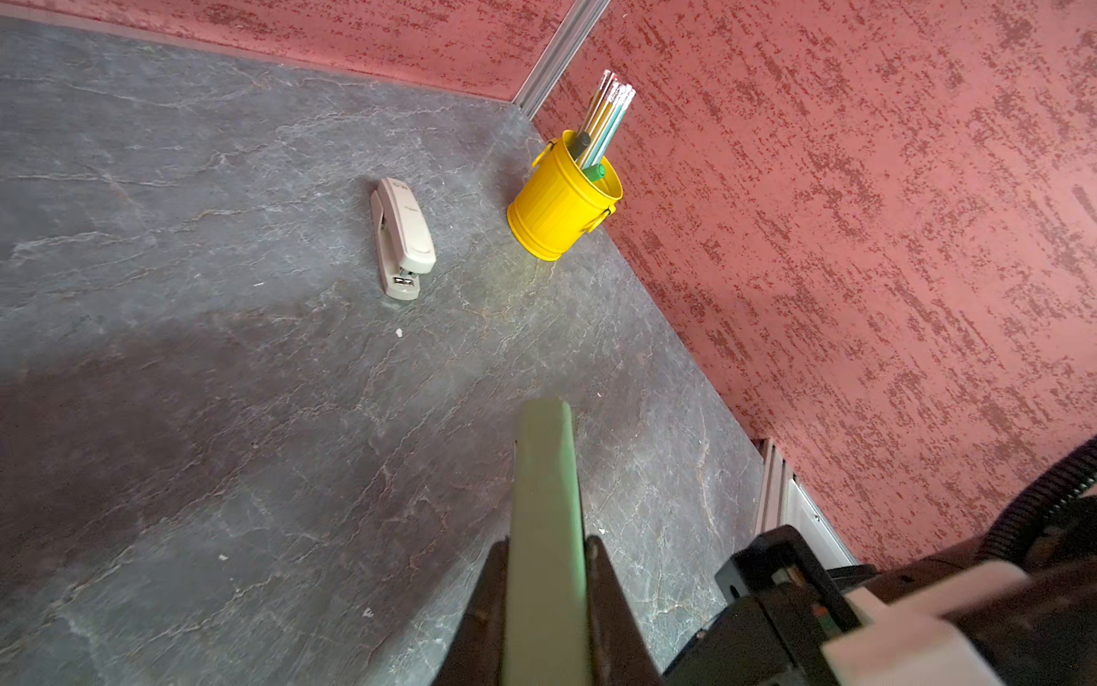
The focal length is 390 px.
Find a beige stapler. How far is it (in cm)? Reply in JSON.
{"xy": [401, 234], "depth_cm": 31.2}
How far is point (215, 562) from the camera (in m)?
0.193
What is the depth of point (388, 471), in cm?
26.4
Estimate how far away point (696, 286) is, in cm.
67.9
